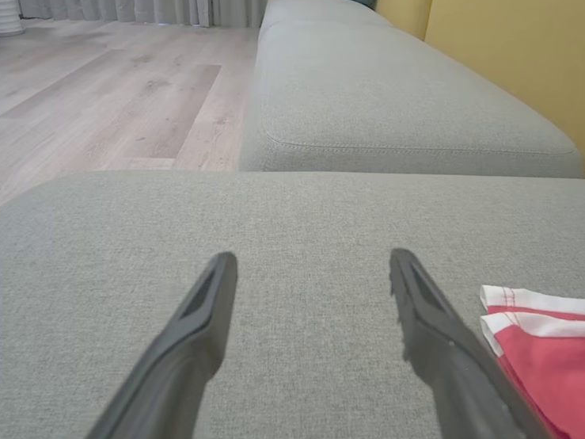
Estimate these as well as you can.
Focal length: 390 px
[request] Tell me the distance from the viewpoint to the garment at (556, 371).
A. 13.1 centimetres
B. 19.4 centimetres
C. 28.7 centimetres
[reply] B. 19.4 centimetres
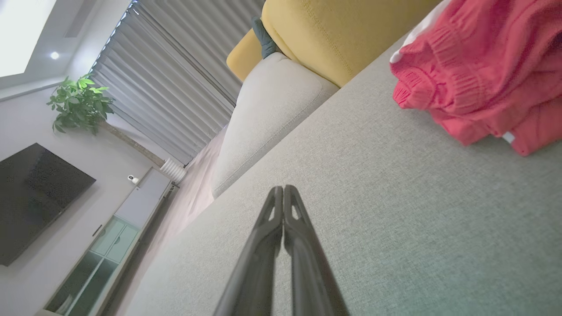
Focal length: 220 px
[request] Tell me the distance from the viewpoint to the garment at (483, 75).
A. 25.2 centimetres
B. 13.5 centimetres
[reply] B. 13.5 centimetres
